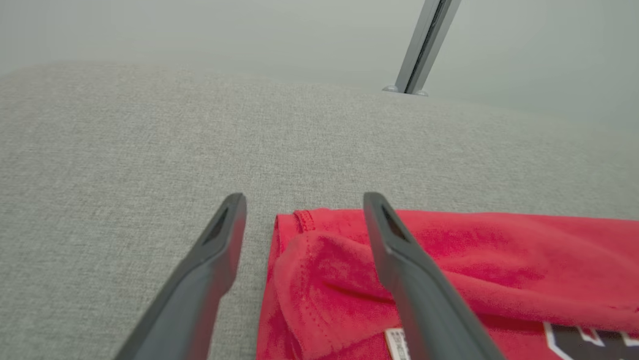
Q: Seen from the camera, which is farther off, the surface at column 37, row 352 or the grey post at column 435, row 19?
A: the grey post at column 435, row 19
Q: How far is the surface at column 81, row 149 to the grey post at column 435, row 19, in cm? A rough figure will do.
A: 67 centimetres
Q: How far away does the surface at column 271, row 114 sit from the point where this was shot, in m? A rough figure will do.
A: 0.27 metres
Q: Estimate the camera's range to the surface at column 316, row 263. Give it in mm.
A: 126 millimetres
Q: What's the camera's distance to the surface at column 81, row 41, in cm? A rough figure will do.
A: 61 centimetres
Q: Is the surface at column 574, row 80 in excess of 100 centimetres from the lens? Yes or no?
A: no
